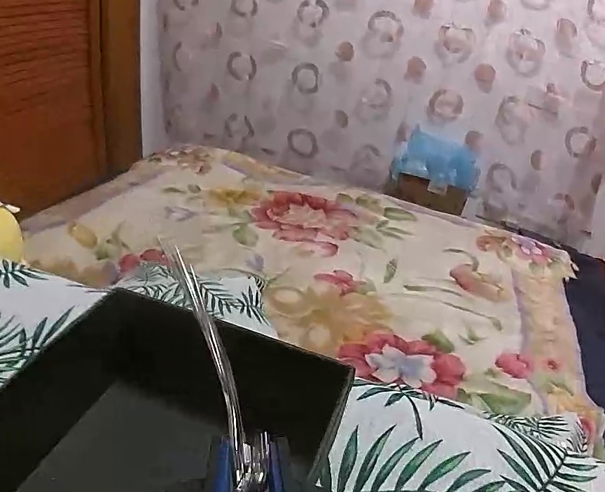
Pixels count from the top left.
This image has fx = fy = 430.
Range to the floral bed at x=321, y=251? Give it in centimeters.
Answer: approximately 96.1 cm
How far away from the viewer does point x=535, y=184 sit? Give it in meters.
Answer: approximately 1.748 m
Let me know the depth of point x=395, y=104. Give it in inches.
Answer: approximately 72.7 in
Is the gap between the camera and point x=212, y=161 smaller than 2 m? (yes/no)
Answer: yes
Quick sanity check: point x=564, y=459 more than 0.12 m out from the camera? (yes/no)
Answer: yes
